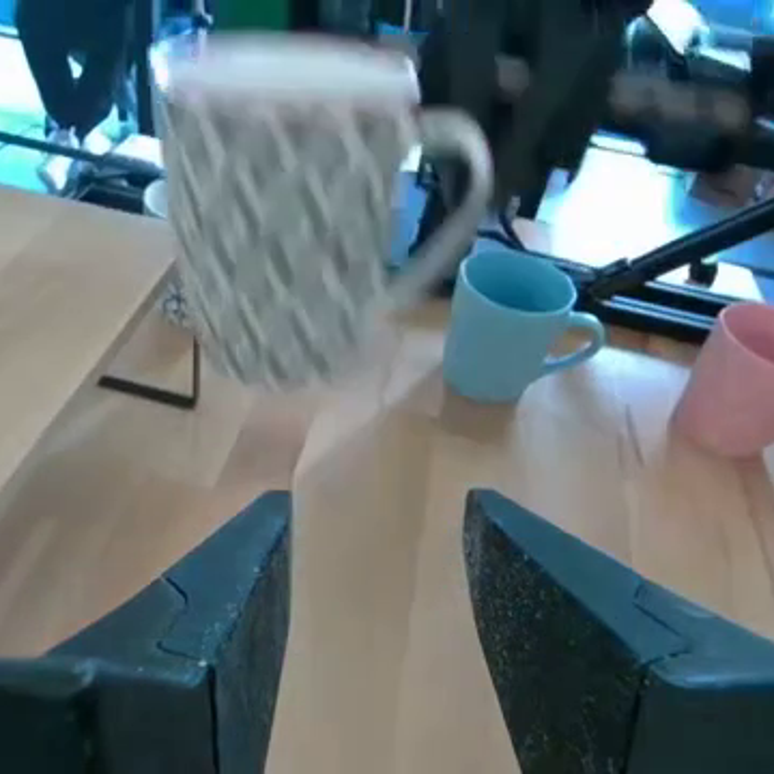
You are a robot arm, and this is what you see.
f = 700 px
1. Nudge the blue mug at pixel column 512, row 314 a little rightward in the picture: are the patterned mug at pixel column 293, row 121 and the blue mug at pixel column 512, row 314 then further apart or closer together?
further apart
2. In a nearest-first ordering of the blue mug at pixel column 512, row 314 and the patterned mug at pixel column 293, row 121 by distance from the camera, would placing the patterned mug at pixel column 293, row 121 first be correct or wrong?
correct
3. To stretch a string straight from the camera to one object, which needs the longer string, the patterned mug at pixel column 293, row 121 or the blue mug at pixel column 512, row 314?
the blue mug
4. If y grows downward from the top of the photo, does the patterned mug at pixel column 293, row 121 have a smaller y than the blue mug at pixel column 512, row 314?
yes
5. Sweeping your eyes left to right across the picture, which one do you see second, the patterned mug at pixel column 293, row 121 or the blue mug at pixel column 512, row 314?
the blue mug
